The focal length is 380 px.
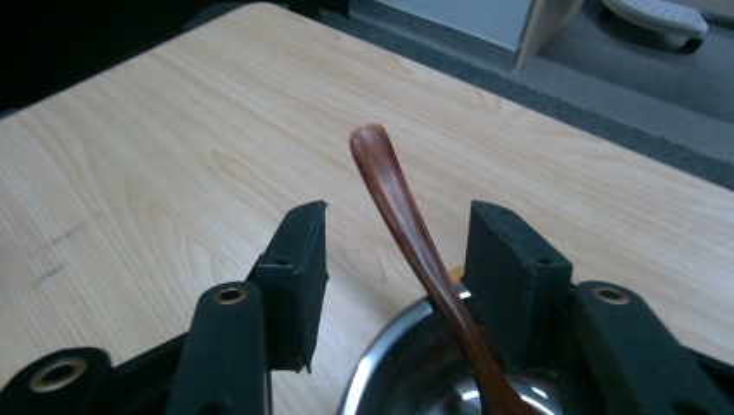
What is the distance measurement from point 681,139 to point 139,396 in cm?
147.4

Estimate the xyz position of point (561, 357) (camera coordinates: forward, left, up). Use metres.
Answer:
(0.070, -0.037, -0.028)

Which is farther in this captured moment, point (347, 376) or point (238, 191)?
point (238, 191)

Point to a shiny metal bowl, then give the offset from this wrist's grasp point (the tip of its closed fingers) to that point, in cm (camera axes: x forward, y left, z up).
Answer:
(416, 363), offset (3.2, -1.1, -5.4)

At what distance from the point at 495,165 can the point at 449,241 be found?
0.073m

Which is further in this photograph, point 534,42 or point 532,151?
point 534,42

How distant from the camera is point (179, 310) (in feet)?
0.638

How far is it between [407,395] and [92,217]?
8.52 inches

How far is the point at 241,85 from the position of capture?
314 mm

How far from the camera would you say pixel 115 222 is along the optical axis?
0.230 meters

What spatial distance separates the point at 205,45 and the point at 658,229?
0.390 metres

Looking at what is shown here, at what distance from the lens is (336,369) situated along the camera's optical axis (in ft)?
0.577

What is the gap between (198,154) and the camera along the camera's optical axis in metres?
0.265

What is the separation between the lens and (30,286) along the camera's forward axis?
205 mm

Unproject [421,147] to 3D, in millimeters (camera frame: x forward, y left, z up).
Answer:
(267, -40, 42)

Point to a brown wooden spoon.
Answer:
(407,225)

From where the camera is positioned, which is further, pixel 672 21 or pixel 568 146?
pixel 672 21

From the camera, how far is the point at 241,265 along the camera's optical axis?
0.210 m

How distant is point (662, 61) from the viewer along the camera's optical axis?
4.488 feet
